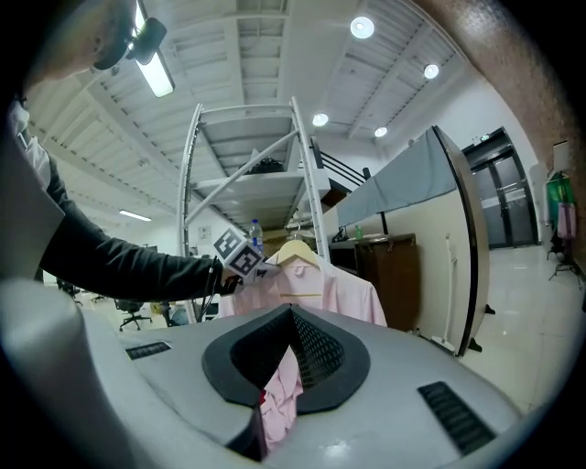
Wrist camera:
<question>How far off is the spot at <255, 228> from whoever took this picture in m?</question>
<answer>0.75 metres</answer>
<question>Camera distance of the robe located at <317, 289> in m?</question>
<answer>0.37 metres</answer>
<question>the spot at <228, 212> further from lens than the spot at <329, 143></question>
<answer>No</answer>
<question>What is the distance between the camera and the spot at <404, 214> in m?</question>
<answer>1.23 metres</answer>
<question>Give me the range from the camera to the spot at <389, 169>. I need it in m.</question>
<answer>1.40 metres</answer>
